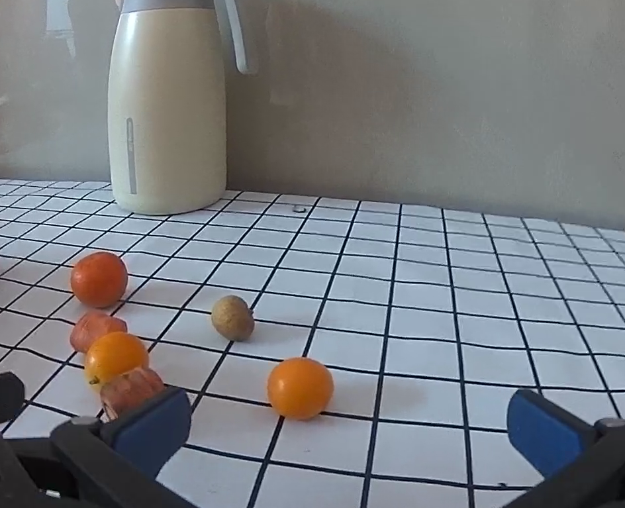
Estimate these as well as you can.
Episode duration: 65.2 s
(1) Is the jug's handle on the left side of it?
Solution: No, the handle is on the right side of the jug as seen here.
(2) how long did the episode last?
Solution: The episode lasted 65.2 s.
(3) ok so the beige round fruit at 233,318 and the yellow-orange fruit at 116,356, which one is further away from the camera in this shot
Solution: beige round fruit
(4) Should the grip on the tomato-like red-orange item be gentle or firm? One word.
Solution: Gentle
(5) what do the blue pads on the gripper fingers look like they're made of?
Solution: Foam or soft rubber
